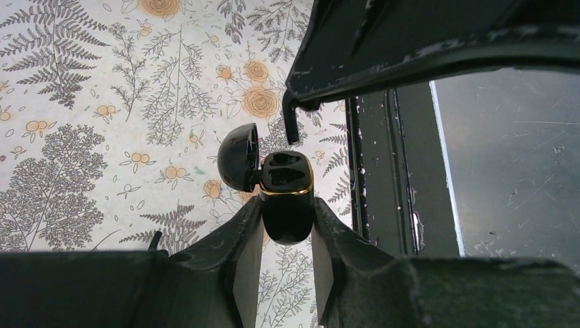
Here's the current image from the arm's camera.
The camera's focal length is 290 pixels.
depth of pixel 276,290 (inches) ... 11
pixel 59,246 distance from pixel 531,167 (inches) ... 23
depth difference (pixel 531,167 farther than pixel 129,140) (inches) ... 5
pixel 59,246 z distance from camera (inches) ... 10
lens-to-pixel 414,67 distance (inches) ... 4
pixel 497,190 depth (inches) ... 16
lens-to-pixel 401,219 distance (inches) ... 14
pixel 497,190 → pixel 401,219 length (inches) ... 6
